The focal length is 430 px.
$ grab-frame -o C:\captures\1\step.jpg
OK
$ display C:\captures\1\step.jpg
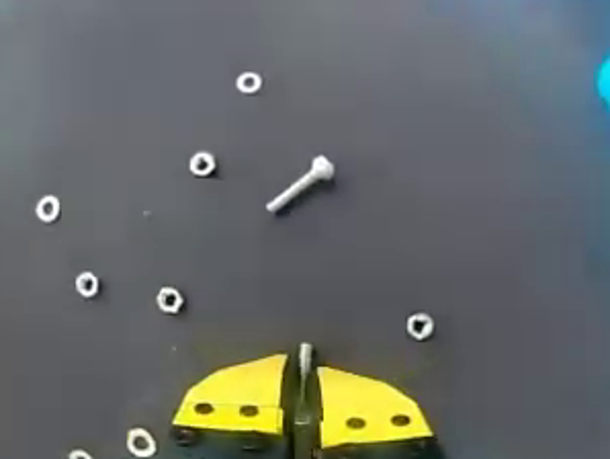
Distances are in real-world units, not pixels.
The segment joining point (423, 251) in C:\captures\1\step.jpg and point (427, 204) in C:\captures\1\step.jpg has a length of 1.6 centimetres.
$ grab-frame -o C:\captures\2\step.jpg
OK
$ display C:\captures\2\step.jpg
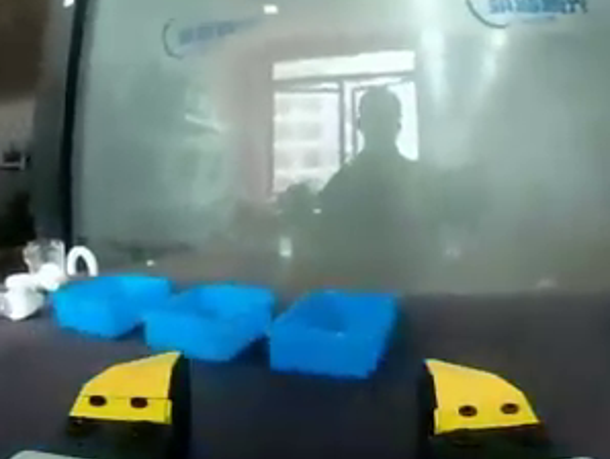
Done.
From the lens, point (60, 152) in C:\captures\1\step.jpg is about 14.7 centimetres away.
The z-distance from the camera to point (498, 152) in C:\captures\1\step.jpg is 14.7 centimetres.
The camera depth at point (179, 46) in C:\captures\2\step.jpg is 85.9 centimetres.
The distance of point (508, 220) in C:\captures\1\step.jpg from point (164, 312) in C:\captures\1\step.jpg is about 11.9 centimetres.
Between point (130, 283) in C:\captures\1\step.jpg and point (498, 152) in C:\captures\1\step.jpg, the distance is 13.7 centimetres.
